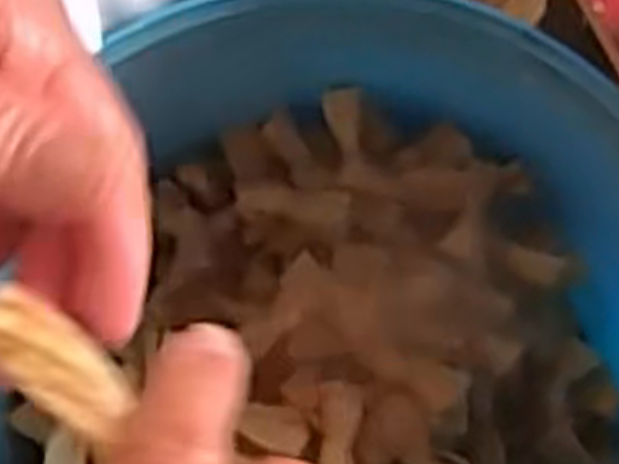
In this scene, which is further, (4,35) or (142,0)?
(142,0)

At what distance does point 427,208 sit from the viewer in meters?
0.556

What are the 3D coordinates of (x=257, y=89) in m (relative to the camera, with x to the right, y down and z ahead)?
(-0.021, -0.061, 0.545)

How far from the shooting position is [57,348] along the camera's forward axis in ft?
0.873

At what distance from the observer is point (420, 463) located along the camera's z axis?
1.729ft

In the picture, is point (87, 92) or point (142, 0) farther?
point (142, 0)

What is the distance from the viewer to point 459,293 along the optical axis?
54.0 cm

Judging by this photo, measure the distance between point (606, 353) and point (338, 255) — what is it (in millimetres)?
168

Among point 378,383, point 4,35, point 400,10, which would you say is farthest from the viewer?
point 378,383

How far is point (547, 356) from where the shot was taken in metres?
0.595

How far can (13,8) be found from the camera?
27.6cm

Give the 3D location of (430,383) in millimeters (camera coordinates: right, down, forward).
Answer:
(50, 63, 523)

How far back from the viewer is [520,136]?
545 mm

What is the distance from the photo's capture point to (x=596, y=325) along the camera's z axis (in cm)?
62.3

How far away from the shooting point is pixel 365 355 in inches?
20.47

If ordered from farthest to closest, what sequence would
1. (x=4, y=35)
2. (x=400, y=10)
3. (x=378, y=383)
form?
(x=378, y=383), (x=400, y=10), (x=4, y=35)

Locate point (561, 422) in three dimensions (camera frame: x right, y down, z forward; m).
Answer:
(0.121, 0.092, 0.597)

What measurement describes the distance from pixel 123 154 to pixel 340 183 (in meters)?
0.258

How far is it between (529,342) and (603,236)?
0.227 ft

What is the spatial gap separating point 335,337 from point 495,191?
0.346 feet

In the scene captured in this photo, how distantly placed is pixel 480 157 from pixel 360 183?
0.063m

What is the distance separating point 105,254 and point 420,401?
25.5 centimetres

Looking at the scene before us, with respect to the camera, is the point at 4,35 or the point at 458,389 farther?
the point at 458,389
